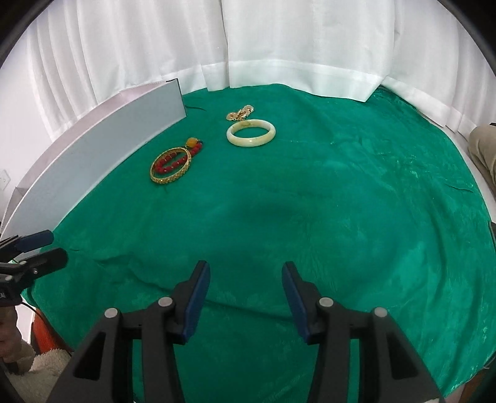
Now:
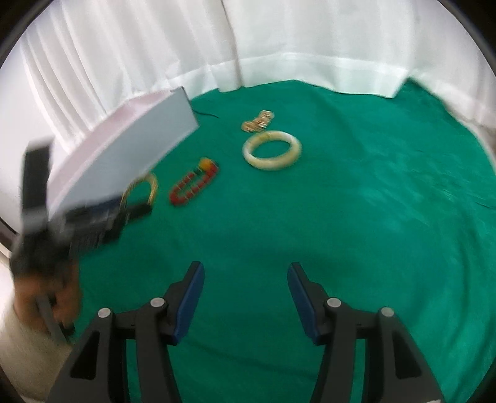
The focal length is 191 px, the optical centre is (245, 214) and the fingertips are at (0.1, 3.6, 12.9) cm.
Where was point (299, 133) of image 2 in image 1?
[276, 122]
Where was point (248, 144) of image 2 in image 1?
[231, 128]
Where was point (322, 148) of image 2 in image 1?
[296, 133]
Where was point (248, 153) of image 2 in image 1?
[230, 134]
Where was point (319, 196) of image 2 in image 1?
[291, 165]
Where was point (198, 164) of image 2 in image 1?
[185, 142]
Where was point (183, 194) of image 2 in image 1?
[169, 165]
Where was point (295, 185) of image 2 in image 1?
[270, 157]
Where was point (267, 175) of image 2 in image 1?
[246, 150]
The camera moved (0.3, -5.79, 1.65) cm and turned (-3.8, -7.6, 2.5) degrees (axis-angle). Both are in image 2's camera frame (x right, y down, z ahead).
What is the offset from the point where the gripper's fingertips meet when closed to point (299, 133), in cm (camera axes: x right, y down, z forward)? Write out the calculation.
In image 1: (276, 122)
Lens distortion: too large to triangulate
Estimated depth ~ 26.4 cm
Right of the camera ~ 8.3 cm
Down from the camera ~ -12.3 cm
From the fingertips = (right, down, depth) - fingertips = (8.3, -12.3, 26.4) - (0.1, 3.6, 12.9) = (8.2, -15.9, 13.5) cm
Would closing now pinch that exact spot? no
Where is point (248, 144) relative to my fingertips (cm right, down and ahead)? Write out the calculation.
In image 1: (231, 128)
Lens distortion: too large to triangulate
Estimated depth ~ 26.4 cm
Right of the camera ~ 0.5 cm
Down from the camera ~ -10.0 cm
From the fingertips = (right, down, depth) - fingertips = (0.5, -10.0, 26.4) - (0.1, 3.6, 12.9) = (0.4, -13.6, 13.5) cm
Would closing now pinch that exact spot? no
